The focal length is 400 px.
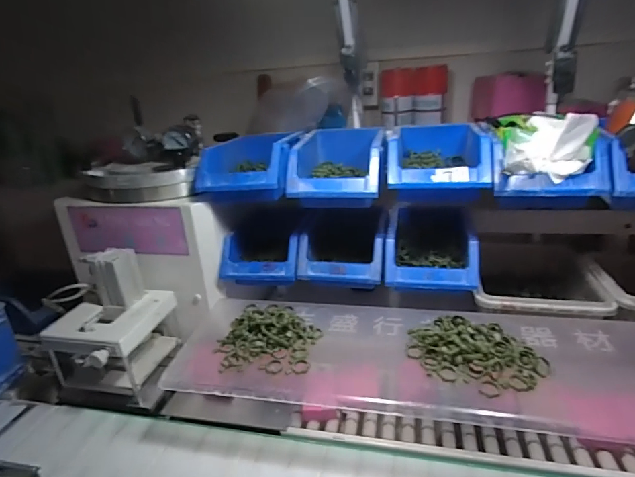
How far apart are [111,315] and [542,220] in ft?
2.25

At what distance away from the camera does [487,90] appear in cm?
74.2

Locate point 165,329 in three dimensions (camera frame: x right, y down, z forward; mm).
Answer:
(-251, 150, 660)

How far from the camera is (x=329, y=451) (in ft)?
1.49

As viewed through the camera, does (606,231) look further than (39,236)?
No

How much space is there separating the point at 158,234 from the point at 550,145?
20.85 inches

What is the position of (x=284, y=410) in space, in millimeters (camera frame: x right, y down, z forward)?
(-43, 225, 527)

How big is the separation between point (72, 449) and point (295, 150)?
0.47 m

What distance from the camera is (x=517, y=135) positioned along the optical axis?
1.588 feet

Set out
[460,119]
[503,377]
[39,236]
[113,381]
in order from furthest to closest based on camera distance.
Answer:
[39,236] → [460,119] → [113,381] → [503,377]

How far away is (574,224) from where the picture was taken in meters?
0.63

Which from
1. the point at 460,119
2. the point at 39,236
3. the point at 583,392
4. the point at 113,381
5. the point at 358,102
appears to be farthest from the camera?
the point at 39,236

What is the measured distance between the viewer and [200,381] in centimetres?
45.4

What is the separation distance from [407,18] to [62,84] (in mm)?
835

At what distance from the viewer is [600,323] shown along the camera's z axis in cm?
48.0

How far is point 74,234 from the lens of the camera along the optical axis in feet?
2.11

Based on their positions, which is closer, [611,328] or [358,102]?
[611,328]

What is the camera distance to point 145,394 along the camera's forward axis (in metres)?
0.55

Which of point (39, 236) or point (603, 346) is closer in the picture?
point (603, 346)

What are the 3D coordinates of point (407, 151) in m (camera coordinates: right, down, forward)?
(0.140, -0.136, 0.627)

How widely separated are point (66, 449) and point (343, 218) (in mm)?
494

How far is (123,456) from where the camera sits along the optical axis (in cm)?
46.9

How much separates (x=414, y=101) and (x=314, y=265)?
41.1 cm
